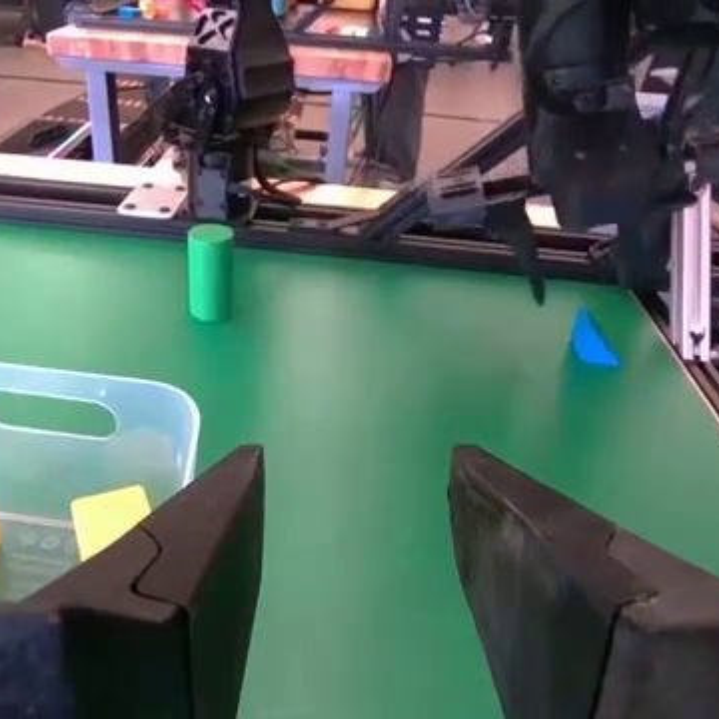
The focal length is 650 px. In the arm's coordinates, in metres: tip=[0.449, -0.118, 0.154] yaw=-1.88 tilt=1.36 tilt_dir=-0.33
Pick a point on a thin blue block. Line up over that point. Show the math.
Thin blue block: pixel (590, 346)
Where the gripper would land: below the picture
Gap right in the picture ≈ 0.194 m
Gap up in the picture ≈ 0.296 m
Picture right, in the arm's axes = (cos(yaw), sin(yaw)) = (cos(-1.88), sin(-1.88)) = (-0.304, -0.953)
Picture up, in the arm's axes = (-sin(yaw), cos(yaw)) = (0.953, -0.304)
Move = gap right * picture right + gap up * picture up = 0.194 * (-0.304, -0.953) + 0.296 * (0.953, -0.304) = (0.223, -0.275) m
Goal = tip + move = (0.449, -0.118) + (0.223, -0.275) = (0.672, -0.393) m
Length of the move = sqrt(0.223^2 + (-0.275)^2) = 0.354 m
Lined up already (within 0.02 m)? 0.354 >= 0.02, so no
